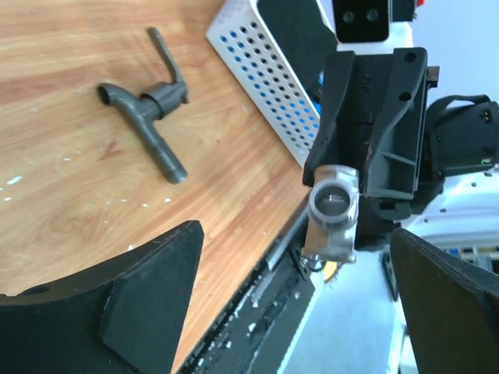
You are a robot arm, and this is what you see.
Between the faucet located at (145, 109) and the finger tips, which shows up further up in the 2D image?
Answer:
the faucet located at (145, 109)
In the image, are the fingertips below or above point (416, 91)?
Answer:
below
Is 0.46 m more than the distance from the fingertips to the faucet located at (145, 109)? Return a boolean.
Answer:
true
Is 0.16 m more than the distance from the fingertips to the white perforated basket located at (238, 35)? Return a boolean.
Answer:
false
